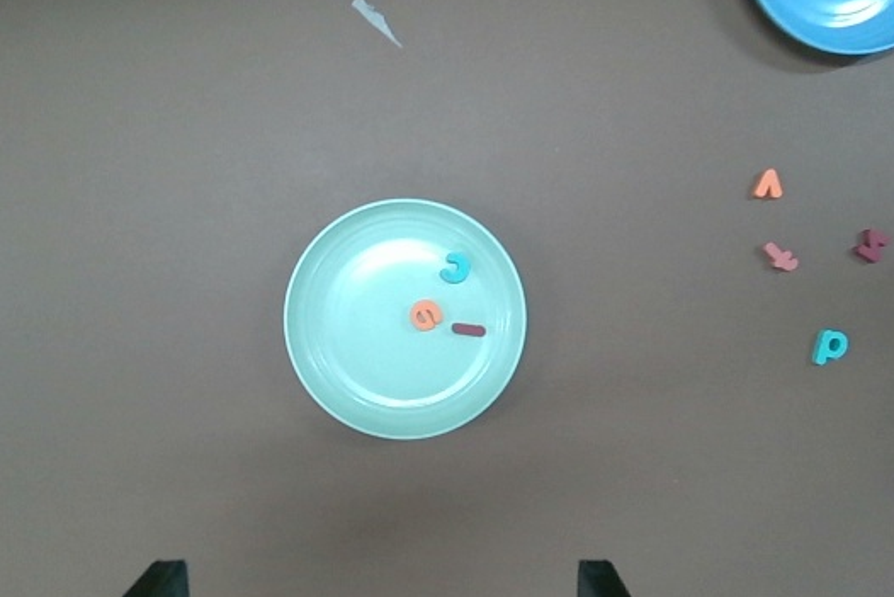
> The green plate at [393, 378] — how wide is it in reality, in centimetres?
19.7
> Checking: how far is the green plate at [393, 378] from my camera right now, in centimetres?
55.8
